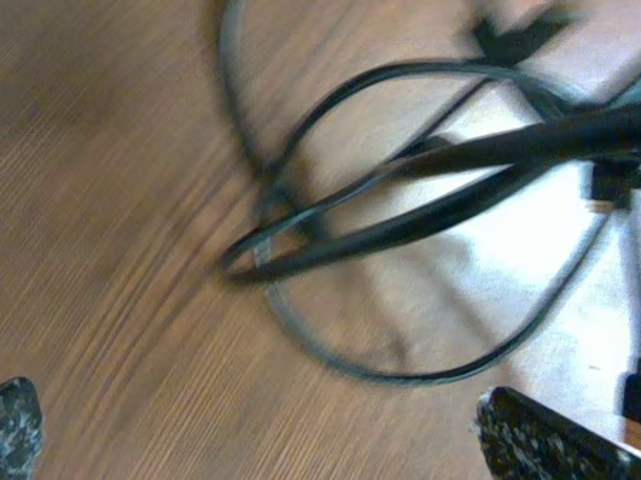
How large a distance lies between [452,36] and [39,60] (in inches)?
8.97

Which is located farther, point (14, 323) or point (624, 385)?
point (624, 385)

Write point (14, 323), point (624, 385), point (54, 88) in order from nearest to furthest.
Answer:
point (14, 323), point (54, 88), point (624, 385)

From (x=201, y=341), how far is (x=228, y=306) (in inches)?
0.81

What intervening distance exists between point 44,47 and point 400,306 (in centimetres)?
22.0

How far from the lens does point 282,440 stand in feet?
0.689

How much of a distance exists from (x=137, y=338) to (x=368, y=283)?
11.5 centimetres

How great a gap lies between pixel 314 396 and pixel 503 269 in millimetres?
124

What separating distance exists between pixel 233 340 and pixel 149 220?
6.9 centimetres

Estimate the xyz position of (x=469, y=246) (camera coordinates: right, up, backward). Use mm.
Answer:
(79, -3, -256)

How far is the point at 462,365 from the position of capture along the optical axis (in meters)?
0.242

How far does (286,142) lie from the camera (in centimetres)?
23.9

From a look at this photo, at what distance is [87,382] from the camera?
0.629 feet

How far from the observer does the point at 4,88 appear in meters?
0.206

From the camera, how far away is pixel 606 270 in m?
0.277

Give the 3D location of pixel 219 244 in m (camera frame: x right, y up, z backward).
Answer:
(-0.049, -0.002, -0.220)

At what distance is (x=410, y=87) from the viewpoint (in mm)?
266

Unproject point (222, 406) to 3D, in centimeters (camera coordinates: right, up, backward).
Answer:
(-4.5, -7.6, -20.6)

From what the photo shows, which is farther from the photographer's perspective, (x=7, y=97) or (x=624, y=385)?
(x=624, y=385)

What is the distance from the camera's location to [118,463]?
0.189 m

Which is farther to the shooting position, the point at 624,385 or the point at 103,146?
the point at 624,385

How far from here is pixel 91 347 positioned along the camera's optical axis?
0.195 meters

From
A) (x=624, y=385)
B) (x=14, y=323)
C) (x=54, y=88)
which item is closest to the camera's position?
(x=14, y=323)
